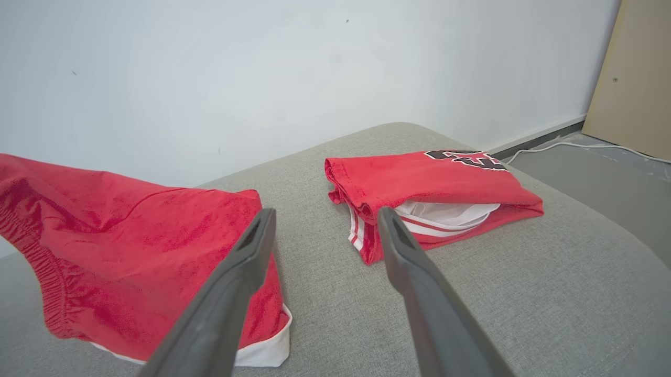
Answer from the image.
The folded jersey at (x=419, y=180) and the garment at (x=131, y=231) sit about 26 cm from each other.
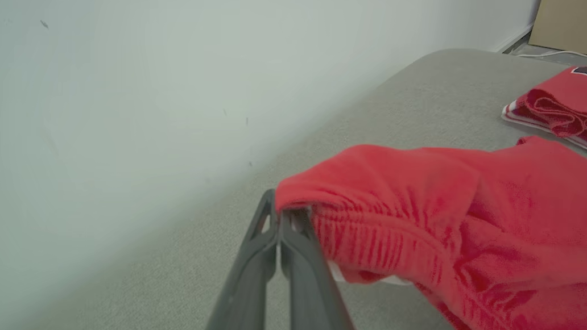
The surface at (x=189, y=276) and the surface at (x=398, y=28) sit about 66 cm from each other.
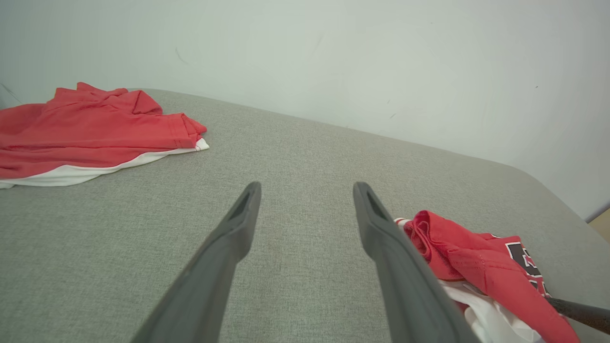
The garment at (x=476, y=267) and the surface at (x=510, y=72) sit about 66 cm from each other.
